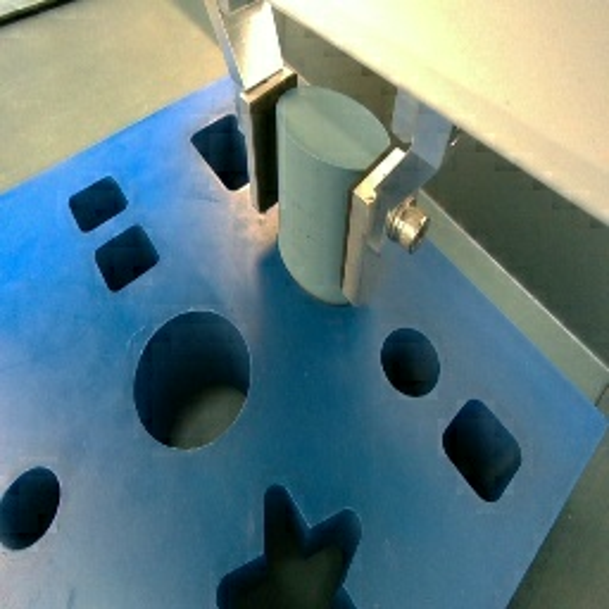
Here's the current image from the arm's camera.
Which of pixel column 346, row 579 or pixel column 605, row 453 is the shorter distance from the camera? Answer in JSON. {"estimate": "pixel column 346, row 579"}
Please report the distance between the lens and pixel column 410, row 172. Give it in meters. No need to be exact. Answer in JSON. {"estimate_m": 0.10}
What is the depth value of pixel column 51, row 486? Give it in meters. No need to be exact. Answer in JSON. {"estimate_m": 0.13}
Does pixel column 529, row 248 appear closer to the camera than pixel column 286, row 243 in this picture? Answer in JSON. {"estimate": false}
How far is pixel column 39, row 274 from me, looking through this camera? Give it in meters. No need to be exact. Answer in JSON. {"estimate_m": 0.16}
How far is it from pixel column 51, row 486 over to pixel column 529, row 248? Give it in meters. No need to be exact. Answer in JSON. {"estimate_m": 0.25}
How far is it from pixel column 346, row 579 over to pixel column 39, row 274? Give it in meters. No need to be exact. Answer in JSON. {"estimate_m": 0.15}
